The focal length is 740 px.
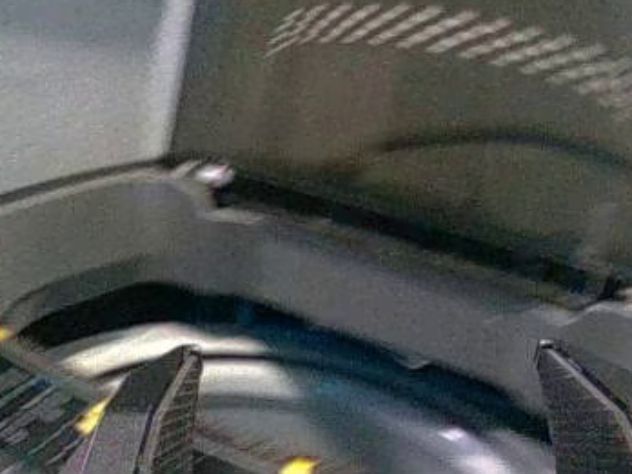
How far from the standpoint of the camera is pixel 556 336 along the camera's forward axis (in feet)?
1.546

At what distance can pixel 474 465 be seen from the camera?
0.544 meters

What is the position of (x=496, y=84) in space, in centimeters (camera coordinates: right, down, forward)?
(12.3, -10.4, 51.2)

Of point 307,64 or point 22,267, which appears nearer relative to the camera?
point 22,267

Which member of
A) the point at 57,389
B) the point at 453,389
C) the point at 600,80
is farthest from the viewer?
the point at 453,389

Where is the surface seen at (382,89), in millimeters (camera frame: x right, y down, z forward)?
(49, -108, 551)

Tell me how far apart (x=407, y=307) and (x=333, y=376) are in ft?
0.386

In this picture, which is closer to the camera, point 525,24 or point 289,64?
point 525,24

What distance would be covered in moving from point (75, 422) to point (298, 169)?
1.155 ft

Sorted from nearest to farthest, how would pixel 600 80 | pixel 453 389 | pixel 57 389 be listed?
1. pixel 57 389
2. pixel 600 80
3. pixel 453 389

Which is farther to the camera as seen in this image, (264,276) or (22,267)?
(264,276)

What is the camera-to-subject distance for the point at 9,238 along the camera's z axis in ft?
1.559

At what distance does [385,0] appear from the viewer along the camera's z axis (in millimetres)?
535

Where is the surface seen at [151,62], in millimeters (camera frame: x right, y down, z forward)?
(-181, -191, 810)

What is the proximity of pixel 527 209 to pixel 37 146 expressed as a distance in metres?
0.454

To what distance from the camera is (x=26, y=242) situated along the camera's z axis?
489 mm

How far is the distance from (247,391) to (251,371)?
0.018m

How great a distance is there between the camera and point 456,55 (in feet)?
1.709

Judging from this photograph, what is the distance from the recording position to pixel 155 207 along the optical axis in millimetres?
583

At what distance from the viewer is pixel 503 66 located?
0.507m

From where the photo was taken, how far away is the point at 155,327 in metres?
0.614

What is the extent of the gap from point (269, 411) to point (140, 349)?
0.127m

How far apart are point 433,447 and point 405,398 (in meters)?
0.043
